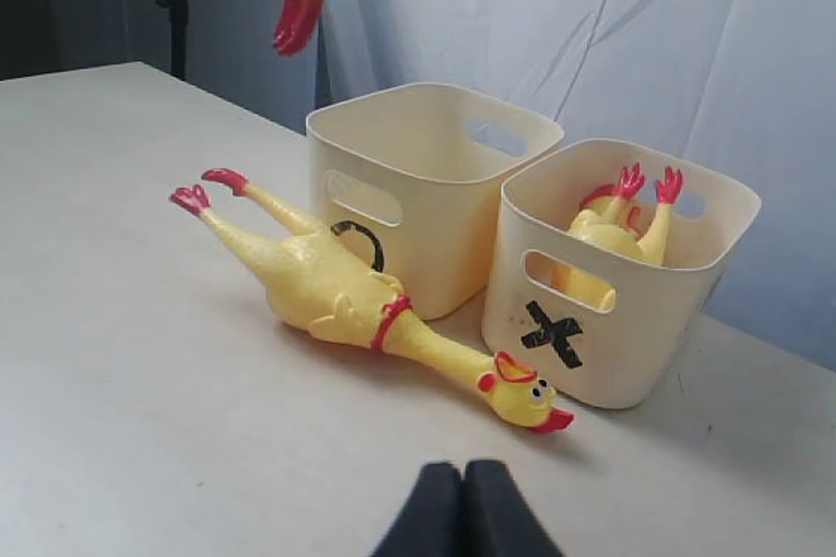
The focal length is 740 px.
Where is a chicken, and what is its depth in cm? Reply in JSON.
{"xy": [323, 292], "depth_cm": 57.2}
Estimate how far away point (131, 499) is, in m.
0.454
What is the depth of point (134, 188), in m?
0.781
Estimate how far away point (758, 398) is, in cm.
65.4
